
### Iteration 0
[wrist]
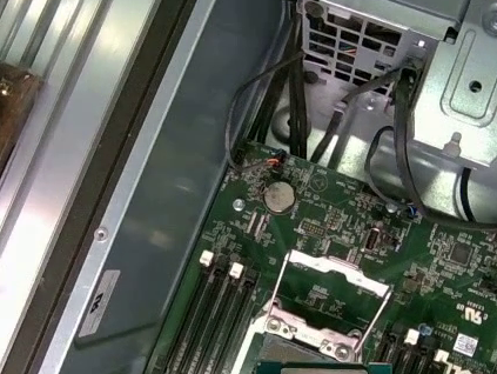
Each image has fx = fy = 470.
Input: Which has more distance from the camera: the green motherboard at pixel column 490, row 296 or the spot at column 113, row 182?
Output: the green motherboard at pixel column 490, row 296
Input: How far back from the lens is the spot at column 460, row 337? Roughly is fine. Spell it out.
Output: twenty-eight centimetres
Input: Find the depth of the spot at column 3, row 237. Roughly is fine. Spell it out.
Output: thirty-five centimetres
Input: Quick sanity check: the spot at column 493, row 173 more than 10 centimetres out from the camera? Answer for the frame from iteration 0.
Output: yep
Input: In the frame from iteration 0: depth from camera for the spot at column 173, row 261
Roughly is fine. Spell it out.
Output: twenty-eight centimetres

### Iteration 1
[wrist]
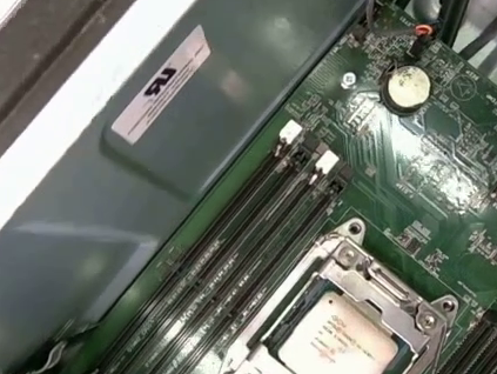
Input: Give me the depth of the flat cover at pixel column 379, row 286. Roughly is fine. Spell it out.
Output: twenty centimetres
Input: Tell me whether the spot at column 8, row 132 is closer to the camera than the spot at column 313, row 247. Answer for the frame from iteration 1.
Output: yep
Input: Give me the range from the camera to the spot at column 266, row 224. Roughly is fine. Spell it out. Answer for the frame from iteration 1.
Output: twenty-one centimetres
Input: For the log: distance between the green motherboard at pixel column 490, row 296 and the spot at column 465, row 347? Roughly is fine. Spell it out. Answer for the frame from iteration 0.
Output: four centimetres
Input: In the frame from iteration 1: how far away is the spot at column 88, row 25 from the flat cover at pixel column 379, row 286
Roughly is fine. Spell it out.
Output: seventeen centimetres
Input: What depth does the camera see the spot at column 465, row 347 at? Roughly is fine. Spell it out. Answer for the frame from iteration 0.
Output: twenty-eight centimetres
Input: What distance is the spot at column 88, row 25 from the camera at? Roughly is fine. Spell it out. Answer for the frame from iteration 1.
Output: seven centimetres
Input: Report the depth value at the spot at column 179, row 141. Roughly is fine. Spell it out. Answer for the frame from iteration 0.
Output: twenty-one centimetres
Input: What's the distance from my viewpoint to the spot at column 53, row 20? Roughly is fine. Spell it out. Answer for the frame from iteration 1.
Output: seven centimetres
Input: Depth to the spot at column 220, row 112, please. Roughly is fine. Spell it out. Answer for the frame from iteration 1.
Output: sixteen centimetres
